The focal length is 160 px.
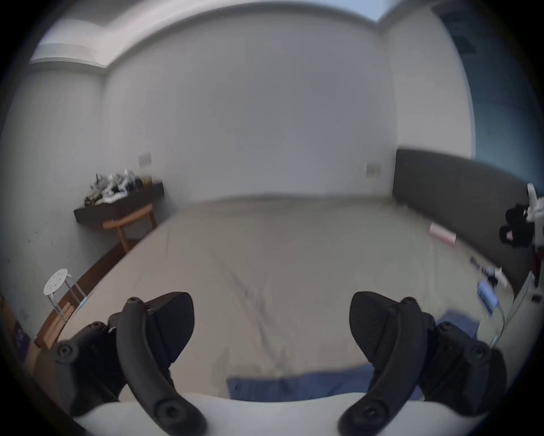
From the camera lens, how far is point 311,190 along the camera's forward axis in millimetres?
1551

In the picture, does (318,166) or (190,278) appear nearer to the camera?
(190,278)

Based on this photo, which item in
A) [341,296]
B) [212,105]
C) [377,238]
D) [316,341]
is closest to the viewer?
[316,341]

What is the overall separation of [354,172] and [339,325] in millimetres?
1497

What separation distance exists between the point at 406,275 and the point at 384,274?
0.107 m

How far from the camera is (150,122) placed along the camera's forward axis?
1220mm

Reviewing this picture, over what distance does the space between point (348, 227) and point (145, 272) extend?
1.123 meters

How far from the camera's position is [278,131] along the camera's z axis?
4.368 ft

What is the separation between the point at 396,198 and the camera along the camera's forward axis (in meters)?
1.332

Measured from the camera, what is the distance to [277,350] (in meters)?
0.314

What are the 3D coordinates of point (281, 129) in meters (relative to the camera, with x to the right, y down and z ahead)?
(0.086, -0.809, 1.323)

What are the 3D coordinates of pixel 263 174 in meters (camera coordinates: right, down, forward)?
(-0.085, -0.415, 1.495)

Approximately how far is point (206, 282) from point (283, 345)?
36.2 cm

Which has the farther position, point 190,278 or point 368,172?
point 368,172

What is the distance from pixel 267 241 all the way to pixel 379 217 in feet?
2.821

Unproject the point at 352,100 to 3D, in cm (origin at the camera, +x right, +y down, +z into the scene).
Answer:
(78.8, -115.1, 117.4)

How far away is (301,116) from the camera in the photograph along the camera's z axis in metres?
1.269

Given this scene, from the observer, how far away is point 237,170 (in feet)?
4.852

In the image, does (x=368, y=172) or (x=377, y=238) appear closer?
(x=377, y=238)

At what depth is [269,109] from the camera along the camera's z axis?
124.5 cm

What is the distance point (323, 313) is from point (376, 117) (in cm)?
179.8

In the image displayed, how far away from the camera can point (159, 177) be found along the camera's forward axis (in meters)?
1.484

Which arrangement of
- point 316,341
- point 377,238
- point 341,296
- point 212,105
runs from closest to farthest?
1. point 316,341
2. point 341,296
3. point 377,238
4. point 212,105
